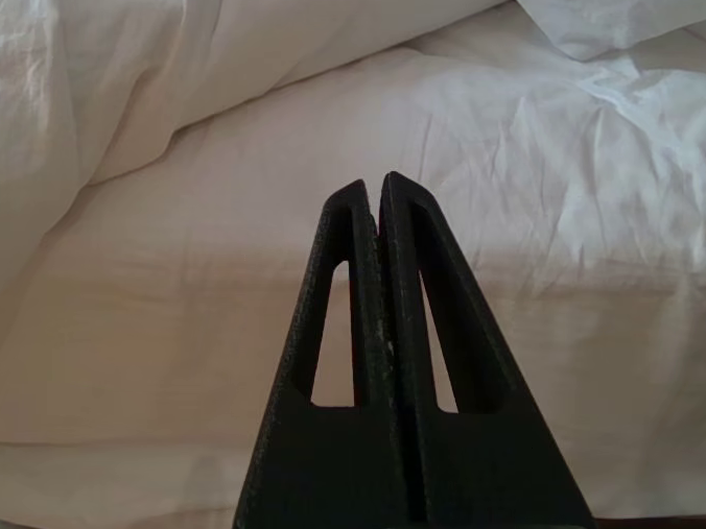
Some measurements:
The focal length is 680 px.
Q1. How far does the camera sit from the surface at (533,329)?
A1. about 43.3 centimetres

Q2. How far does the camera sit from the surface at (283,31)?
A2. about 42.2 centimetres

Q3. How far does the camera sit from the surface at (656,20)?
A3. about 47.9 centimetres

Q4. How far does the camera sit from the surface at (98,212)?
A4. about 41.1 centimetres

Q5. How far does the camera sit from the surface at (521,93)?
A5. about 46.7 centimetres

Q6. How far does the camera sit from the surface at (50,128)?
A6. about 33.6 centimetres

